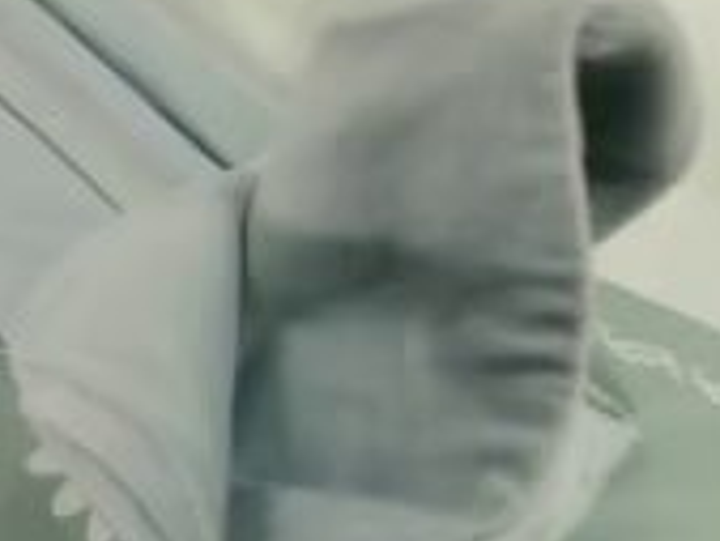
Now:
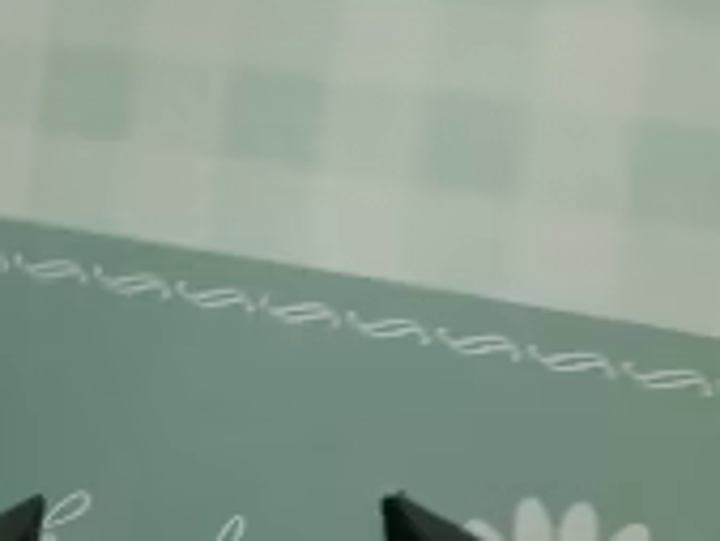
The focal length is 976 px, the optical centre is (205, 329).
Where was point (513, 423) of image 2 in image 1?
out of view
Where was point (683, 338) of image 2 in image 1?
out of view
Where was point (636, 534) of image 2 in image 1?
out of view
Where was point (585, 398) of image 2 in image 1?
out of view
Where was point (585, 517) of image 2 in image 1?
out of view
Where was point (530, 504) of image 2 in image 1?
out of view
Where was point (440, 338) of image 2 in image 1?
out of view
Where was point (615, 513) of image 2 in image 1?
out of view
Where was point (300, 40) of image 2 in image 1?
out of view
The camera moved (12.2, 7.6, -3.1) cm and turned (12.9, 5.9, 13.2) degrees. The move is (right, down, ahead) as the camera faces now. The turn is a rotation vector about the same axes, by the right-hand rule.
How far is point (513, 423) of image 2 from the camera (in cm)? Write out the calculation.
In image 1: out of view, so can't triangulate
Estimated depth ≈ 39.0 cm
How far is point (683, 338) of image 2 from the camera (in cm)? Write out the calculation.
In image 1: out of view, so can't triangulate
Estimated depth ≈ 38.1 cm
